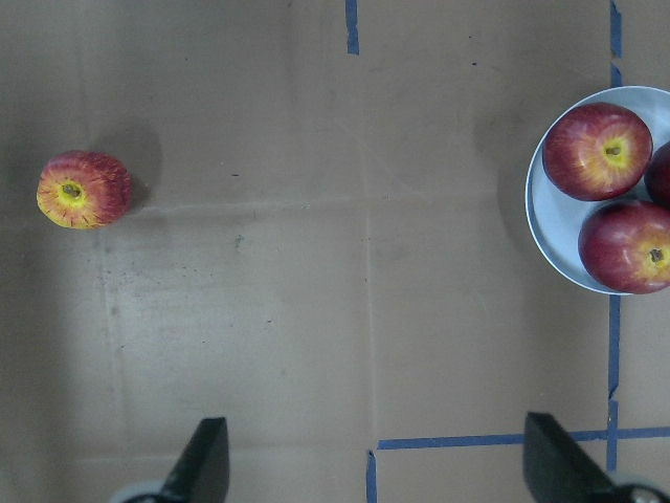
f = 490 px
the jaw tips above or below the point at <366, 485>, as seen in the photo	above
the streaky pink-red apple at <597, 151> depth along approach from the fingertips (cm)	22.6
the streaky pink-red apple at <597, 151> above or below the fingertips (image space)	above
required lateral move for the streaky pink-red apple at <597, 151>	right
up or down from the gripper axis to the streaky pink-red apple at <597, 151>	up
